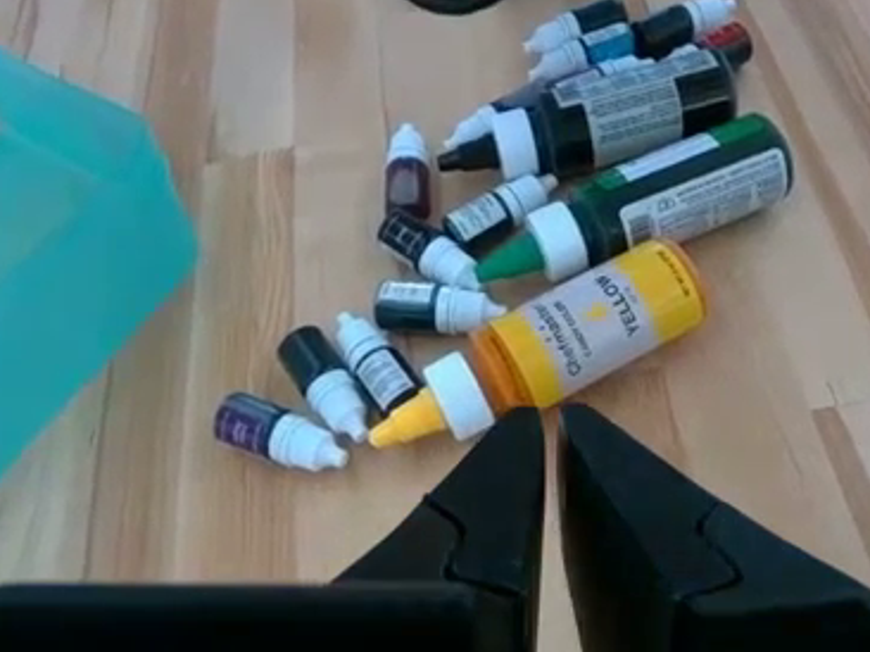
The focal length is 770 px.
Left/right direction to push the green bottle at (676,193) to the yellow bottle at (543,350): left.
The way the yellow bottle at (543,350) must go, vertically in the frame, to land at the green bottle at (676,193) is up.
